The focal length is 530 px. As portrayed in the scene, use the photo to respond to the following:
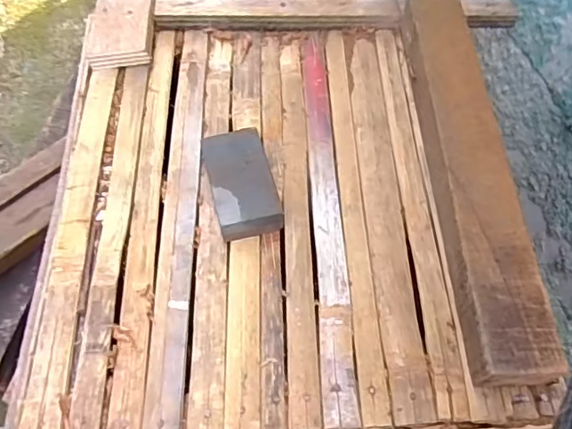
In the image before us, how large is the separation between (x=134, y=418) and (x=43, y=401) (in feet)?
0.197

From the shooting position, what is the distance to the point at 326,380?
36.8 cm

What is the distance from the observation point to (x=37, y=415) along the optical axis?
346 mm

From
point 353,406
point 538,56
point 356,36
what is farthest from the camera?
point 538,56

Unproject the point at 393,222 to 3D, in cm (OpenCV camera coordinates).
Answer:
(8.8, 0.7, 43.3)

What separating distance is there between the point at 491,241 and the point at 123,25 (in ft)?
1.251

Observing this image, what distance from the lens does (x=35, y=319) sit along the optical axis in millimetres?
380

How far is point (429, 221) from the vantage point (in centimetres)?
43.4

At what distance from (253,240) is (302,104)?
0.151 metres

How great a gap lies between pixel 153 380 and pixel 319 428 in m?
0.118

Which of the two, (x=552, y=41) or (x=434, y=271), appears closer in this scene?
(x=434, y=271)

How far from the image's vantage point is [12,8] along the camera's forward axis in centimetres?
114.8

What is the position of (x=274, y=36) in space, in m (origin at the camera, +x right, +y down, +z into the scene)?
(-0.011, -0.178, 0.543)

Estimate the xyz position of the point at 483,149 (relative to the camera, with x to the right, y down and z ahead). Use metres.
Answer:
(0.153, -0.050, 0.414)

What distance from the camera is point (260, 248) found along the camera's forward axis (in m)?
0.418

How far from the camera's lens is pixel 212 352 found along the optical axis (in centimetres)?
37.5

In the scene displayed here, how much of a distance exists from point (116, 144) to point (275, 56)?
0.178 metres

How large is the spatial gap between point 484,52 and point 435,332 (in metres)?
0.462

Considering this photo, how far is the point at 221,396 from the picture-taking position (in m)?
0.360

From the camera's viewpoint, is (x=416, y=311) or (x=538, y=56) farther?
(x=538, y=56)

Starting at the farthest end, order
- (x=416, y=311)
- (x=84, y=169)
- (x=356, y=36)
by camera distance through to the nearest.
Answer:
(x=356, y=36) → (x=84, y=169) → (x=416, y=311)

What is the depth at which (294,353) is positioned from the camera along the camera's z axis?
37.8cm
